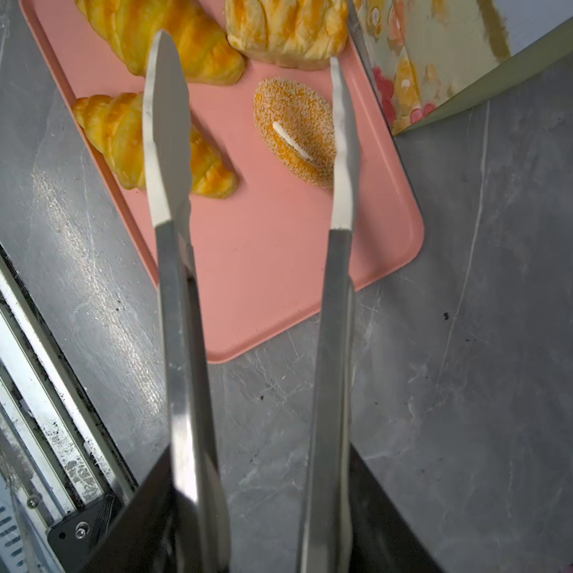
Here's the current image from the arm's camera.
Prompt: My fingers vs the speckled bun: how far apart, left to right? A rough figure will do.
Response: Right by 0.04 m.

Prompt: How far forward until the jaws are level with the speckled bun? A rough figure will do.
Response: 0.24 m.

